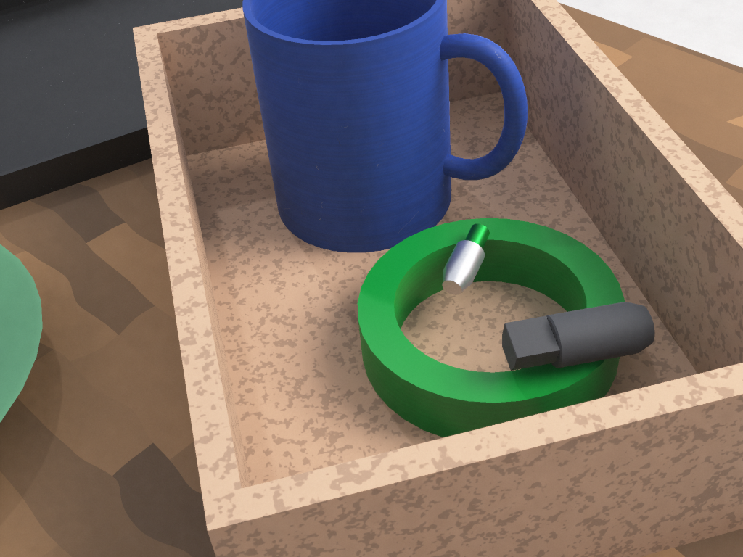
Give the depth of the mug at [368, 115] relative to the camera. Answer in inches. 15.9 inches
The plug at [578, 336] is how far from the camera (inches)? 13.7 inches
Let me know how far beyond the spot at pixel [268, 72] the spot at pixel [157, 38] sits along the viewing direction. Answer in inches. 2.5 inches
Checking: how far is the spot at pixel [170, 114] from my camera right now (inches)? 16.5 inches
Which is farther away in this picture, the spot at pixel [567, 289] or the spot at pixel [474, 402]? the spot at pixel [567, 289]
